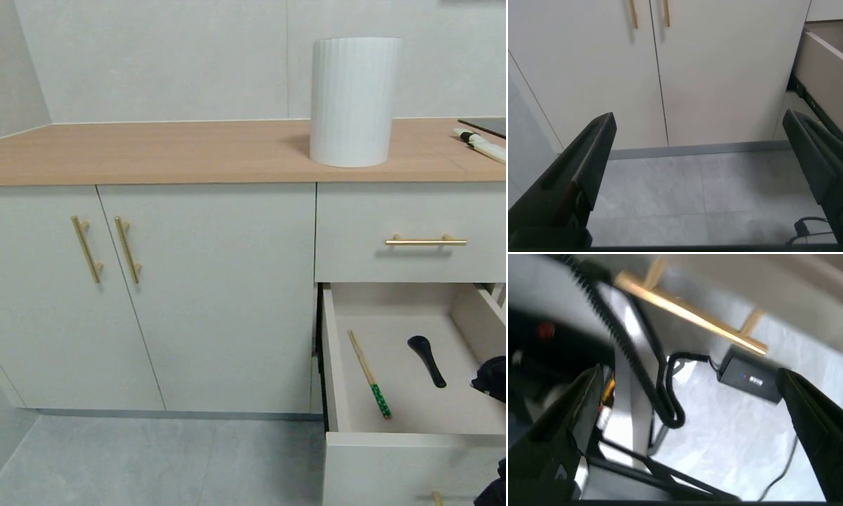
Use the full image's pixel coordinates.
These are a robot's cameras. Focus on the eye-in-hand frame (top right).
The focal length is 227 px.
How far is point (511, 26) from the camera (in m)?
0.564
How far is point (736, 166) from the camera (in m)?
0.947
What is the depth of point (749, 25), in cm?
60.4
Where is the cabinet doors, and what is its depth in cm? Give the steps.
Pixel: (670, 63)
Endpoints: (660, 73), (789, 73)
Size in pixels = 789 - 660 = 129 px
True size: about 40.4 cm
Depth = focal length * true size / size in pixels = 227 * 40.4 / 129 = 71.1 cm
